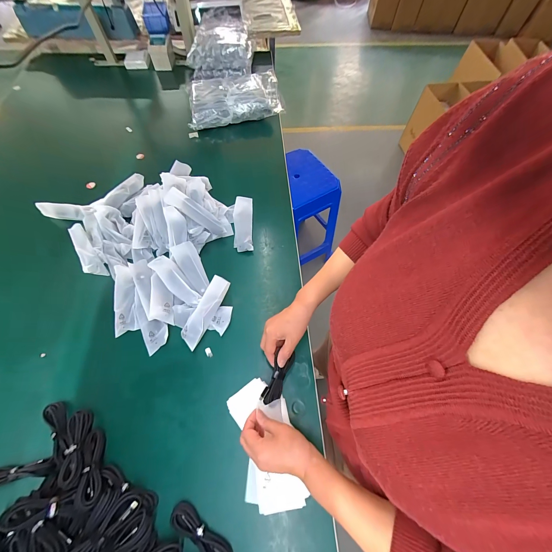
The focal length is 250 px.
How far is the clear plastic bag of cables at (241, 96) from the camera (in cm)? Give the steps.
Edge pixels: (190, 106), (279, 92)
Real size: about 31.3 cm
Size in the image = sqrt((279 - 190)^2 + (106 - 92)^2) = 90 px
Distance from the camera = focal length * real size / size in the image = 250 * 31.3 / 90 = 86.9 cm
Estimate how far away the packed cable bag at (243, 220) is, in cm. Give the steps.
Edge pixels: (242, 196), (243, 252)
Real size: about 14.6 cm
Size in the image = sqrt((243 - 242)^2 + (252 - 196)^2) = 56 px
Distance from the camera = focal length * real size / size in the image = 250 * 14.6 / 56 = 65.2 cm
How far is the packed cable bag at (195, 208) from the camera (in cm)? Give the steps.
Edge pixels: (167, 193), (226, 232)
Real size: about 17.1 cm
Size in the image = sqrt((226 - 167)^2 + (232 - 193)^2) = 71 px
Distance from the camera = focal length * real size / size in the image = 250 * 17.1 / 71 = 60.2 cm
